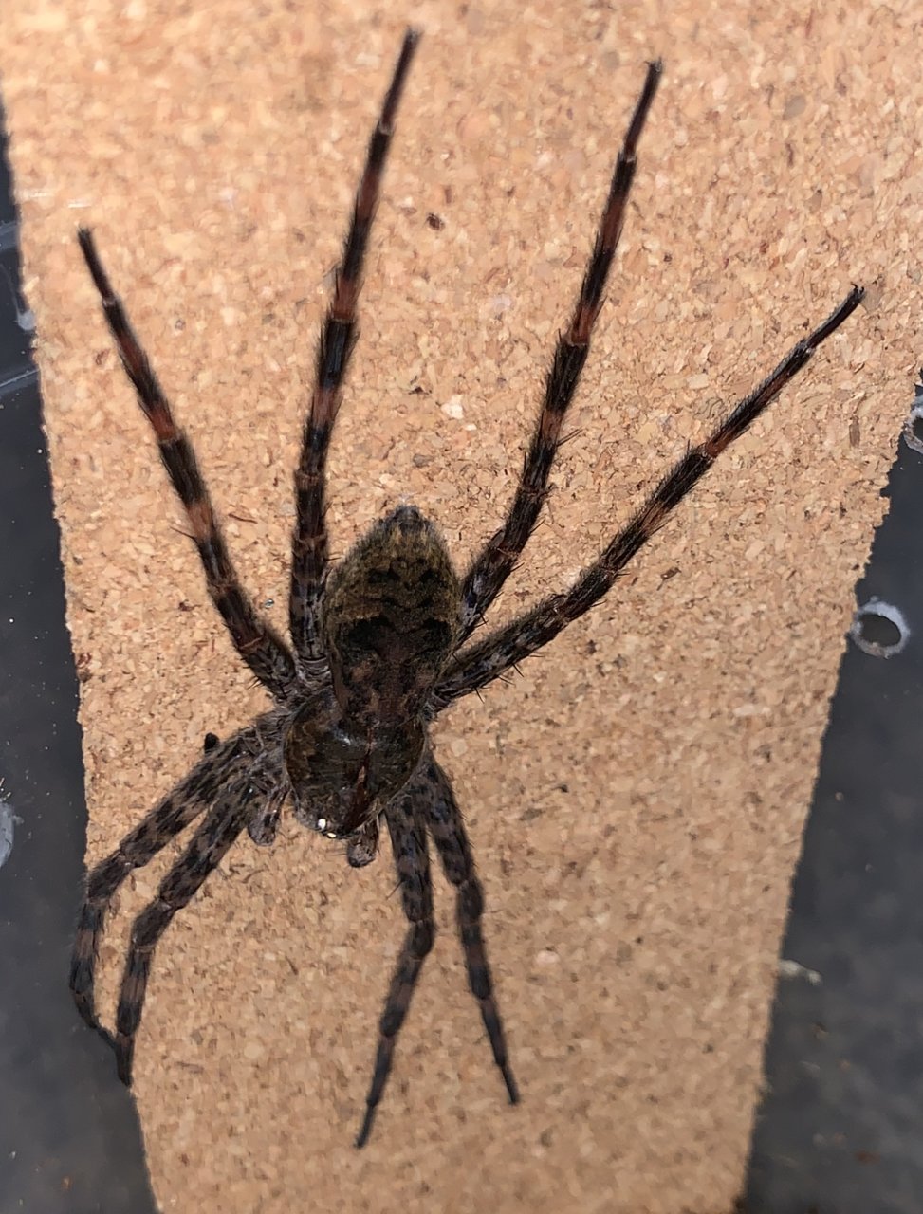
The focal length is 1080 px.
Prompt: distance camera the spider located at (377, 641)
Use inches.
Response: Somewhere near 2.5 in.

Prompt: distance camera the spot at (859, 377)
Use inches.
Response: Somewhere near 3.0 in.

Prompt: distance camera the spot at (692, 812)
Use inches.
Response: Somewhere near 3.4 in.

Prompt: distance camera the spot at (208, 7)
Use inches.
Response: Somewhere near 2.5 in.

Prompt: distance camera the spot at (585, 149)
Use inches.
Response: Somewhere near 2.7 in.

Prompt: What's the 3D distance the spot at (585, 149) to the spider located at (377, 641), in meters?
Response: Straight line: 0.033 m.

